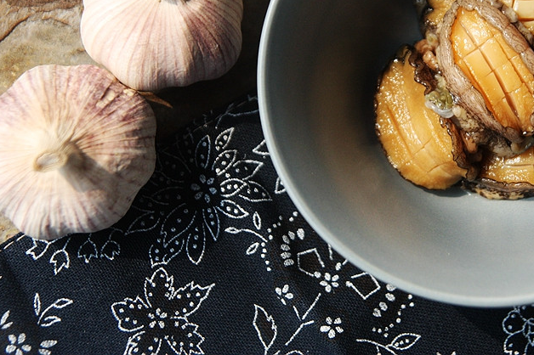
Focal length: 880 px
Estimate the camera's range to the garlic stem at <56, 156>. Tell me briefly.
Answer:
It's roughly 27.4 centimetres from the lens.
